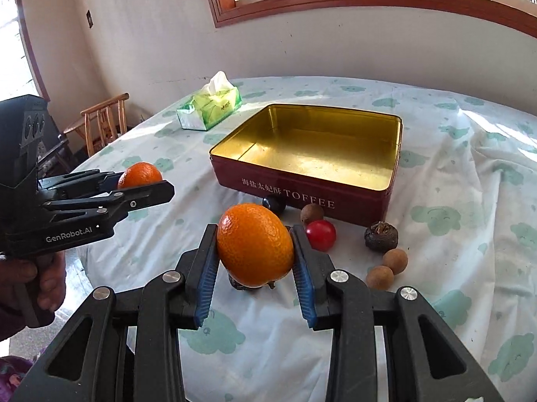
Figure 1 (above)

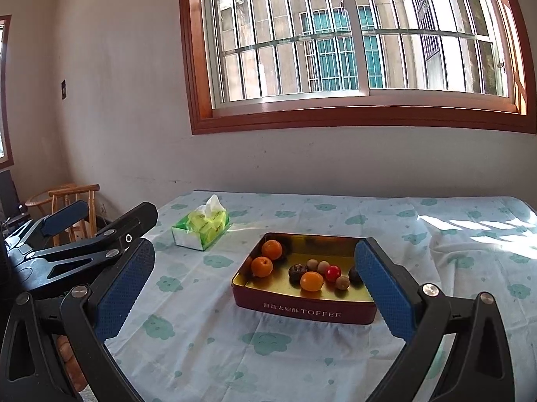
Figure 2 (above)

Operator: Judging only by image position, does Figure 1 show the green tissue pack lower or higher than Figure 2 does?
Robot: higher
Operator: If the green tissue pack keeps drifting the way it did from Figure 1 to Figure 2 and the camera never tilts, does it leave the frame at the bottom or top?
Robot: bottom
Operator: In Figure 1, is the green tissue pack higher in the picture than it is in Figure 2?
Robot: yes
